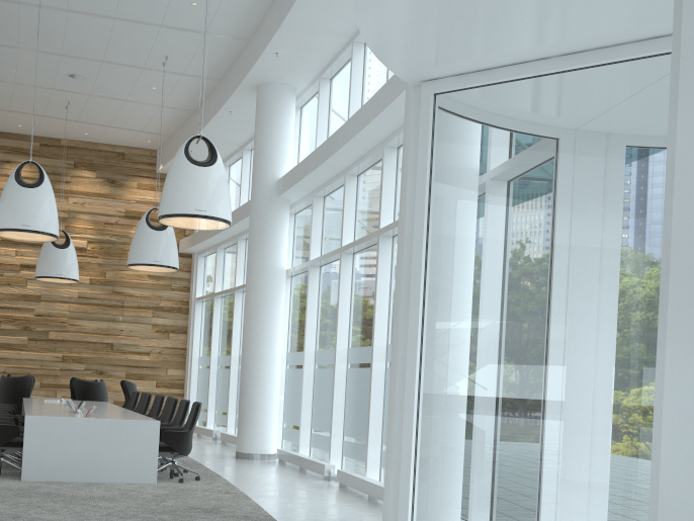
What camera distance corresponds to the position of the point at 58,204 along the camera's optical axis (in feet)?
68.4

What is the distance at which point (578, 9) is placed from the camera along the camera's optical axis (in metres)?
4.59

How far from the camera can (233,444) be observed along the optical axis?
17.4 meters

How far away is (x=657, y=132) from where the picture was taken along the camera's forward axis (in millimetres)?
4851

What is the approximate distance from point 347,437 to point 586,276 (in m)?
7.62

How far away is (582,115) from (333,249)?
8608mm

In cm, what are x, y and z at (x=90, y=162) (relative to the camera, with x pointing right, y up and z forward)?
(-605, 232, 2124)

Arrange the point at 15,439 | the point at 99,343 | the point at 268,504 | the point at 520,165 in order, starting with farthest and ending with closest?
the point at 99,343, the point at 15,439, the point at 268,504, the point at 520,165

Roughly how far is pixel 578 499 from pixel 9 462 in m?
7.19

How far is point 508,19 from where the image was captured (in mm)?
4737

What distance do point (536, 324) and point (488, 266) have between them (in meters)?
0.45

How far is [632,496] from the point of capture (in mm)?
4603

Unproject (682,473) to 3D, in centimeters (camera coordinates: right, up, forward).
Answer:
(91, -58, 246)

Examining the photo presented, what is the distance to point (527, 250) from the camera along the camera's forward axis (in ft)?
16.9

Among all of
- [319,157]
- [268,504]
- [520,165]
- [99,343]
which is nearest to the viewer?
[520,165]

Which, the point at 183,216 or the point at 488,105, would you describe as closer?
the point at 488,105

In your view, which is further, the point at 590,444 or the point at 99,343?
the point at 99,343

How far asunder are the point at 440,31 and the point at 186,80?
12526 millimetres

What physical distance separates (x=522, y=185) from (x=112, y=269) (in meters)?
17.2

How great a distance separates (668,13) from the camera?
182 inches

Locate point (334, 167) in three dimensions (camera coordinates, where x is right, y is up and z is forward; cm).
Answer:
(-18, 128, 1271)

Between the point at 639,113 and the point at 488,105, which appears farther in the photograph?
the point at 488,105

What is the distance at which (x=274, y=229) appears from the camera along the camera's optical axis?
48.3 feet
